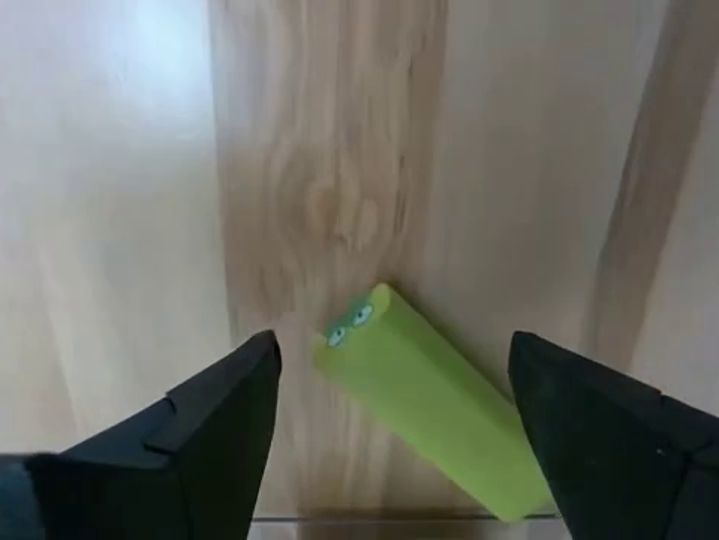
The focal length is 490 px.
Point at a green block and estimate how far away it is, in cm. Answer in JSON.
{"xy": [385, 357], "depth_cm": 11.3}
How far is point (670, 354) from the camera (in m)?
0.128
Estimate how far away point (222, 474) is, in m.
0.072
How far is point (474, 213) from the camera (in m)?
0.109
